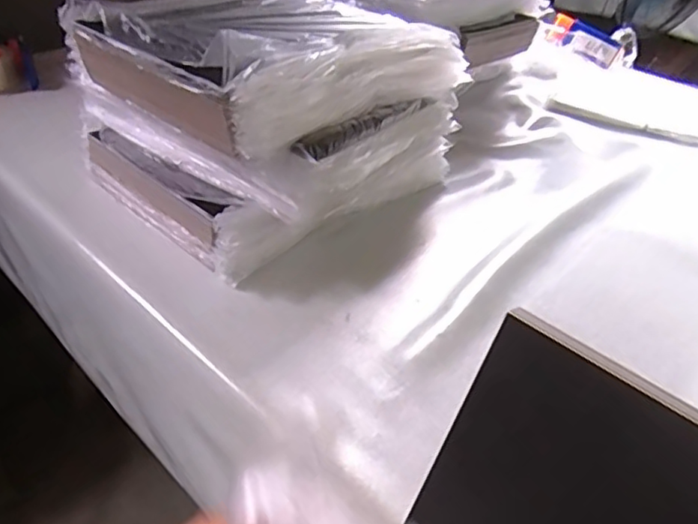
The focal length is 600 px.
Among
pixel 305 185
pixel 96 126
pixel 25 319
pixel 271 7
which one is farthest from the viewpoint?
pixel 25 319

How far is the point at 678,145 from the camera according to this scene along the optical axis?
99.9cm

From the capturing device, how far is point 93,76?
0.673 m

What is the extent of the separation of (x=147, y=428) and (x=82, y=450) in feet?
2.224

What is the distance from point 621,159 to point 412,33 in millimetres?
446

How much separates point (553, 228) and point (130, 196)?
20.93 inches

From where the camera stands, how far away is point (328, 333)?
578 mm

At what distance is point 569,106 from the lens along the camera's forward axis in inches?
42.06

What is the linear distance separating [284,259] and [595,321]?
1.103 feet

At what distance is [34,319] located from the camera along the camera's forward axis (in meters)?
1.151

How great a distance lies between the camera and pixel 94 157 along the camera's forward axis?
28.32 inches

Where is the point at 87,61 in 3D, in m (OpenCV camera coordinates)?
(-0.298, -0.228, 0.663)

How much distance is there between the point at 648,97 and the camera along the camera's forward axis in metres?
1.115

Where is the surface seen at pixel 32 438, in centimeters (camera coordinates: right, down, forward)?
(-63.8, 35.4, 118.5)

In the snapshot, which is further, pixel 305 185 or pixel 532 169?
pixel 532 169

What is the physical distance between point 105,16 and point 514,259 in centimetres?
52.4

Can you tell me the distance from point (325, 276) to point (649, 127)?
0.716 m

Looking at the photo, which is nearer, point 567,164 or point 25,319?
point 567,164

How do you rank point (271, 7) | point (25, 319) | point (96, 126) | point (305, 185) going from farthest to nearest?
point (25, 319), point (271, 7), point (96, 126), point (305, 185)

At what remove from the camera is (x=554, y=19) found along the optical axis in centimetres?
122.9

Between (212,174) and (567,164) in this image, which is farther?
(567,164)

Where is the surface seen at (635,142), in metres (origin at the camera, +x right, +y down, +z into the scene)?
(0.473, -0.199, 1.002)

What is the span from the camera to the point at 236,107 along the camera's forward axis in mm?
527
